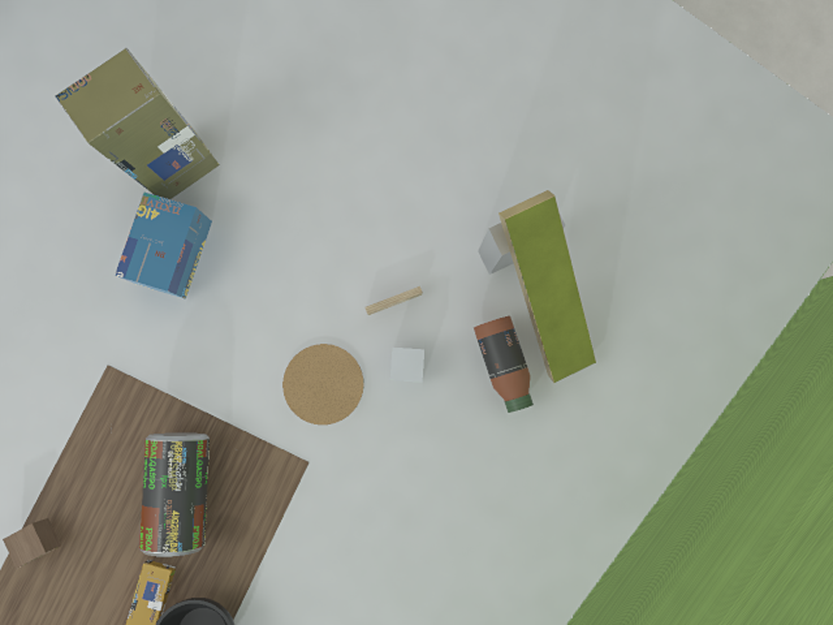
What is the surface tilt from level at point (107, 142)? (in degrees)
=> 90
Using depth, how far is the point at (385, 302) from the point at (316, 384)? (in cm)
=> 12.2
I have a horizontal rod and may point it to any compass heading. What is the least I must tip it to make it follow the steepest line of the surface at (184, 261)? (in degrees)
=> 89
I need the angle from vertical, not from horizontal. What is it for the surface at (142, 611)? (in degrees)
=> 90
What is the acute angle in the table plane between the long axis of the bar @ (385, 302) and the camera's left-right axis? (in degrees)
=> 21
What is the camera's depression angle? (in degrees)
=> 83
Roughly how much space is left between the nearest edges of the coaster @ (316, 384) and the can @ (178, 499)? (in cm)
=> 9.1
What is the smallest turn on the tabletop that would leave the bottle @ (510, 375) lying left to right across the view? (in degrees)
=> 72
